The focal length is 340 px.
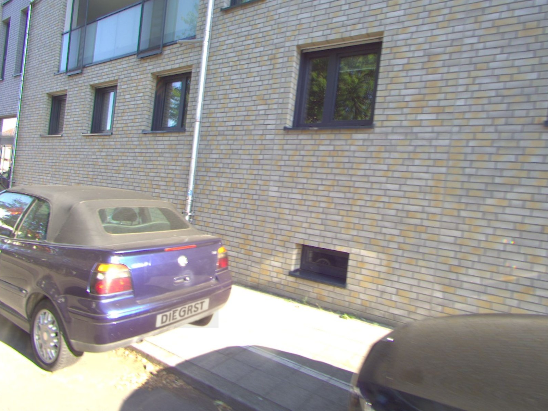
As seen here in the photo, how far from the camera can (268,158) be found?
18.0 ft

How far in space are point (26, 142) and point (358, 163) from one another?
11.4 meters

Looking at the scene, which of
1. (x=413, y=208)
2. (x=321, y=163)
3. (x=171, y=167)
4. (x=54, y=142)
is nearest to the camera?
(x=413, y=208)

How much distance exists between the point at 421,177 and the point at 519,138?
1.09 m

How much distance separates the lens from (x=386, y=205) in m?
4.36

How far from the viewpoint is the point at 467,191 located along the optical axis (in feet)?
12.6

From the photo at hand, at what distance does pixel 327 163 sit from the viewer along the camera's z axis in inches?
193

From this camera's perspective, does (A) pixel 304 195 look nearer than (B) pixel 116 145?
Yes

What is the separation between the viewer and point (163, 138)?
7118 mm

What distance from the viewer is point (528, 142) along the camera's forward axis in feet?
11.7

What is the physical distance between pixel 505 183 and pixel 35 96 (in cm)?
1296

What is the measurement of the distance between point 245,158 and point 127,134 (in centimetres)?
364

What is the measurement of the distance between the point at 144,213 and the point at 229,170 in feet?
8.74

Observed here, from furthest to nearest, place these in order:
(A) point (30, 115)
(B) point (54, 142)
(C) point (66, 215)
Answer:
(A) point (30, 115) > (B) point (54, 142) > (C) point (66, 215)

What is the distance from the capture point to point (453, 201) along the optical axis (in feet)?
12.9

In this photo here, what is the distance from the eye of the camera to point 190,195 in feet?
20.8

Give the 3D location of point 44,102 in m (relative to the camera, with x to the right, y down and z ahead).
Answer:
(-6.95, -2.99, 10.79)

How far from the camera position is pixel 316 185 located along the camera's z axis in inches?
195

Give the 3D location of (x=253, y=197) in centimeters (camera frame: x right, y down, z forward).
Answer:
(-33, -13, 561)

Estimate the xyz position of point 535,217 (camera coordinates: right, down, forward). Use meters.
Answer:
(2.79, 0.12, 3.45)

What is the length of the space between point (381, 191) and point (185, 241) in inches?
102

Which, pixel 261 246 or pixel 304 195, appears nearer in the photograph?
pixel 304 195

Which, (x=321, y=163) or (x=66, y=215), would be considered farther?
(x=321, y=163)
